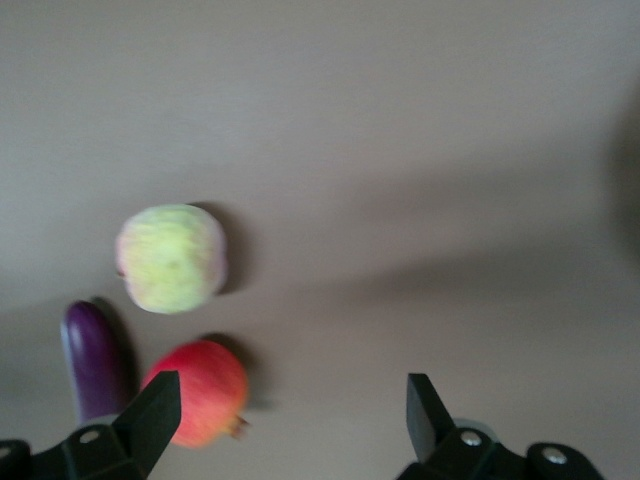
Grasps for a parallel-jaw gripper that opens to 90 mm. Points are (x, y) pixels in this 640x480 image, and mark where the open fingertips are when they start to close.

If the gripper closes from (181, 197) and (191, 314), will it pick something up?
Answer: Yes

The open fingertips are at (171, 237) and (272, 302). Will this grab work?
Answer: No

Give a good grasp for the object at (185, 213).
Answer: [[178, 196], [187, 313]]

